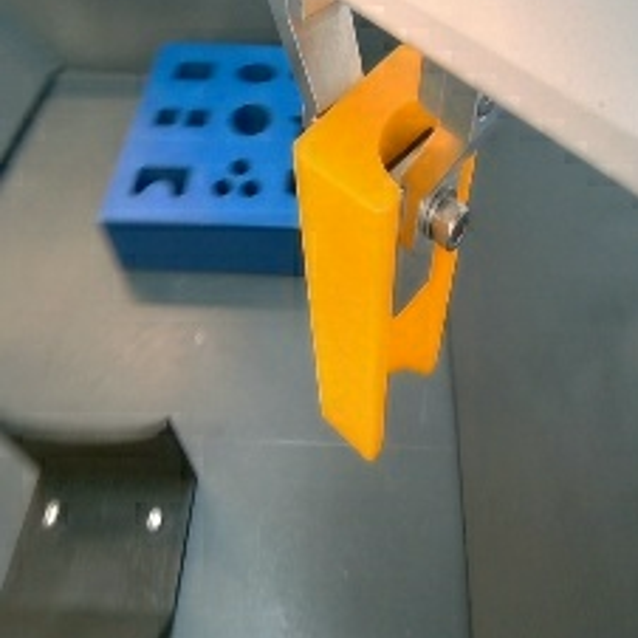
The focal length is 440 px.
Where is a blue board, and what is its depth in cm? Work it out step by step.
Position in the image: (204, 176)
Edge pixels: (201, 46), (201, 269)
Apparent size = 269 − 46 = 223 px
Real size ≈ 23.1 cm
Distance = focal length × real size ÷ apparent size = 440 × 23.1 ÷ 223 = 45.6 cm
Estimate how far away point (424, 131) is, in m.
0.13
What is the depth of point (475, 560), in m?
0.31
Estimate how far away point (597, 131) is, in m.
0.07
